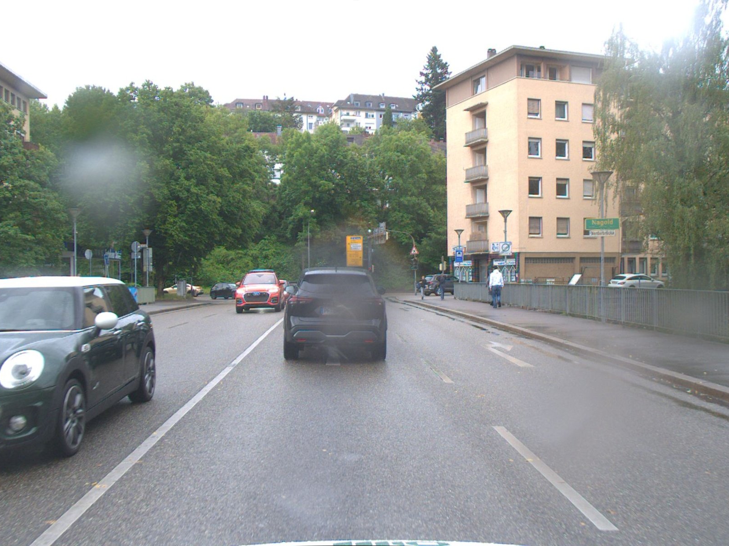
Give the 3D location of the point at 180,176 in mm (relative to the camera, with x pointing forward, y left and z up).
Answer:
(52990, 13297, 6642)

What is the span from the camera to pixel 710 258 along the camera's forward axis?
4027 cm

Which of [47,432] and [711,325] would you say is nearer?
[47,432]

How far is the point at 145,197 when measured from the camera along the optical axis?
5172 cm

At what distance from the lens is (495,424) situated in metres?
7.42

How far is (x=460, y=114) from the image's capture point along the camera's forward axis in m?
63.3

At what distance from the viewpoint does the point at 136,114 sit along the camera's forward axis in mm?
52930

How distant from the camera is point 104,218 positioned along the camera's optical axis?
50.9m

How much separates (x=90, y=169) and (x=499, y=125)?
102 feet

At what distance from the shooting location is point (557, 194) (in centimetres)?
5677

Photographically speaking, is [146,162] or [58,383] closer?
[58,383]

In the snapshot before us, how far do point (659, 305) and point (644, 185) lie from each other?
955 inches

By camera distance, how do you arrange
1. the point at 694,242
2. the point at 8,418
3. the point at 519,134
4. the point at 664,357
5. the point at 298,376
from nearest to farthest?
the point at 8,418
the point at 298,376
the point at 664,357
the point at 694,242
the point at 519,134

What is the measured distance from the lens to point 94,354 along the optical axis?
21.8 feet

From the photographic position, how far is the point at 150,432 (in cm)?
693

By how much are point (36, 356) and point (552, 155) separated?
177 ft

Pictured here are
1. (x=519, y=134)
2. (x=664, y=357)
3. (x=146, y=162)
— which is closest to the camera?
(x=664, y=357)

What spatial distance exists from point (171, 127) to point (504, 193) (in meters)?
25.7

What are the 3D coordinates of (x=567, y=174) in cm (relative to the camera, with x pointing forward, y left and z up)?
(5696, -1564, 722)

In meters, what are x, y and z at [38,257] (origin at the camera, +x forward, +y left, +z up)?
(41.07, 18.34, 0.85)

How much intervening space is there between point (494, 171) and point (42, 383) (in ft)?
179

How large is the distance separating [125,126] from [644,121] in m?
34.6

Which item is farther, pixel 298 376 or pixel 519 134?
pixel 519 134
